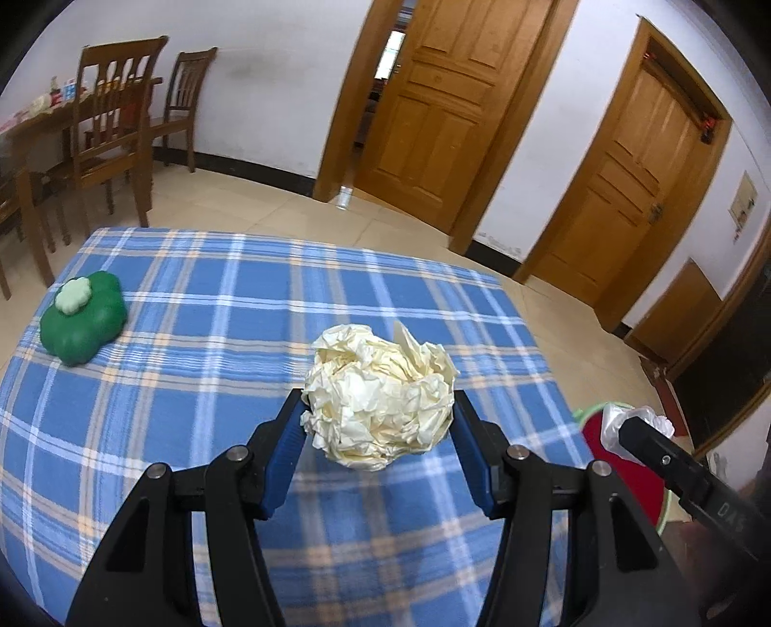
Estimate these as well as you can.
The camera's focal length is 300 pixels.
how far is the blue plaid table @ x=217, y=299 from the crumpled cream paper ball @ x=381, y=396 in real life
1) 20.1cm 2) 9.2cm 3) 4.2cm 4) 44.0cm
1
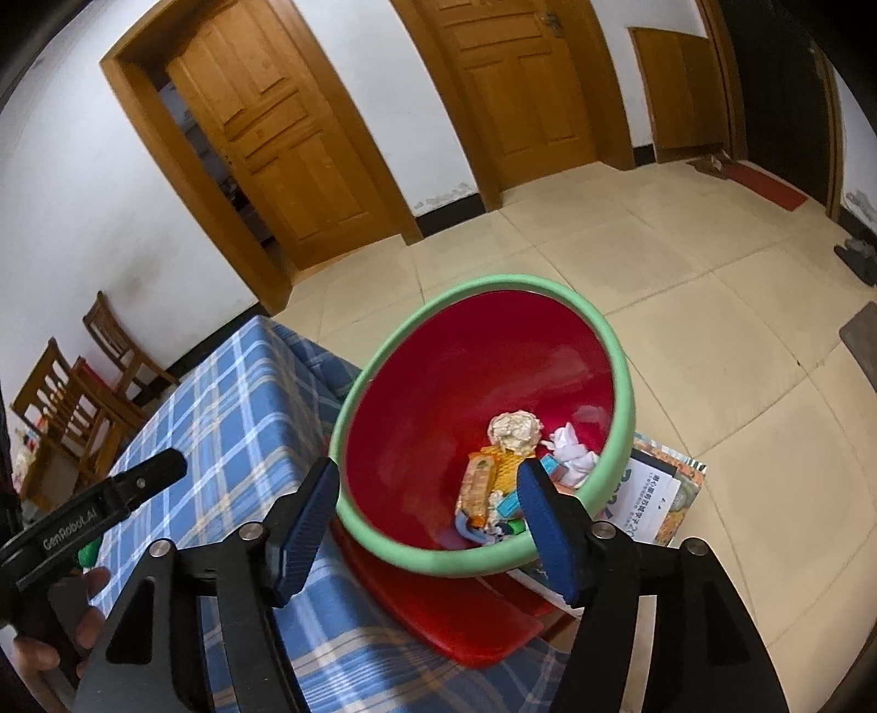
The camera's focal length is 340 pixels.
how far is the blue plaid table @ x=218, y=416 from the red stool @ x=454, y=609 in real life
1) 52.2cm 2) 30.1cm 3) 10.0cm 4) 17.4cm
2
